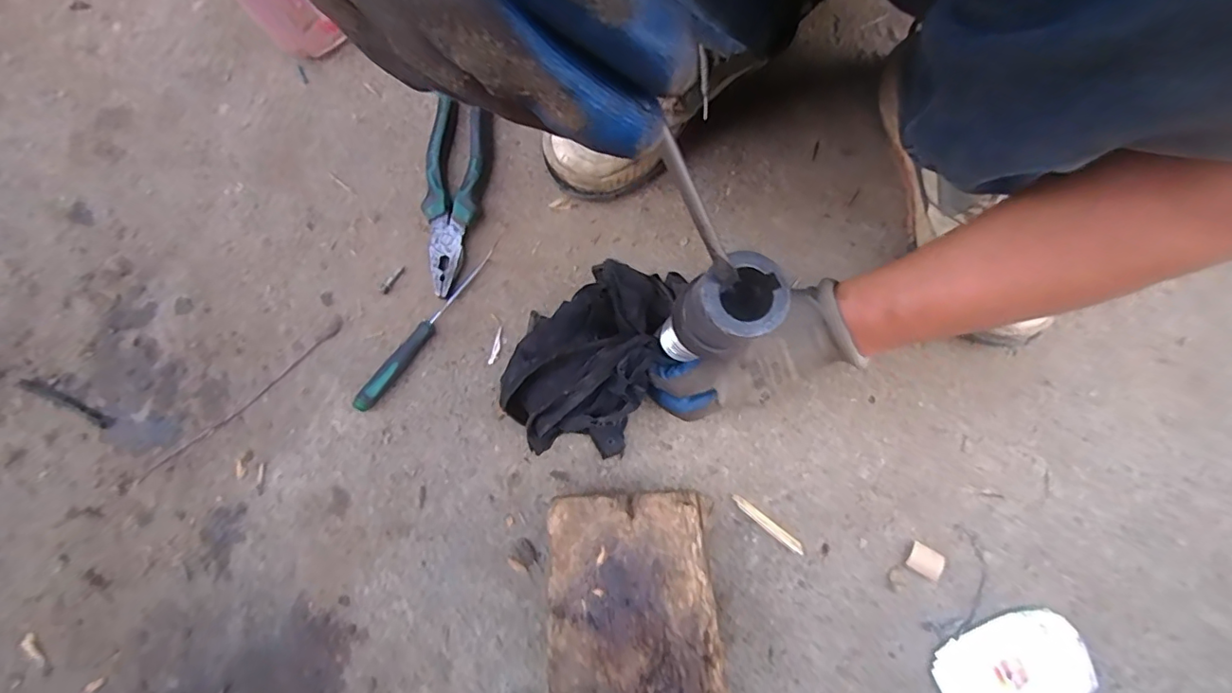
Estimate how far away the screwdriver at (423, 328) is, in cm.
45.7
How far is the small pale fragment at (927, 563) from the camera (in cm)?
41.4
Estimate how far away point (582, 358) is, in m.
0.381
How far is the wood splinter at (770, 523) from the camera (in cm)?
42.3
